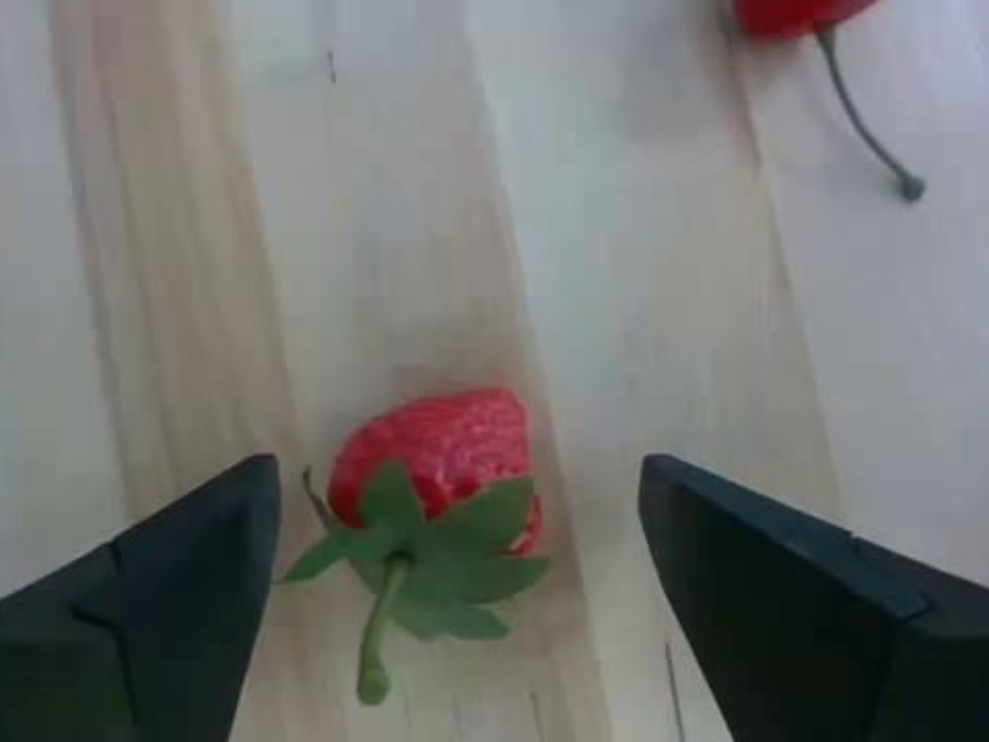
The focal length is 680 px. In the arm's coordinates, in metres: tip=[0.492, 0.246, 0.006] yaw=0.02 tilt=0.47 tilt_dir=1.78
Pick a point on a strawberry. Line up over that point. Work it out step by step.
Strawberry: at (429, 518)
Going straight down, the gripper lands at: (482, 485)
Error right in the image: about -0.007 m
Error up in the image: about -0.004 m
Image right, in the arm's axes = (cos(yaw), sin(yaw)) = (cos(0.02), sin(0.02)) = (1.000, 0.020)
Image up, in the arm's axes = (-sin(yaw), cos(yaw)) = (-0.020, 1.000)
Move = error right * image right + error up * image up = -0.007 * (1.000, 0.020) + (-0.004) * (-0.020, 1.000) = (-0.007, -0.004) m
New position = tip + move = (0.492, 0.246) + (-0.007, -0.004) = (0.485, 0.242) m
Distance to move = sqrt((-0.007)^2 + (-0.004)^2) = 0.008 m
Lined up already (within 0.02 m)? 0.008 < 0.02, so yes
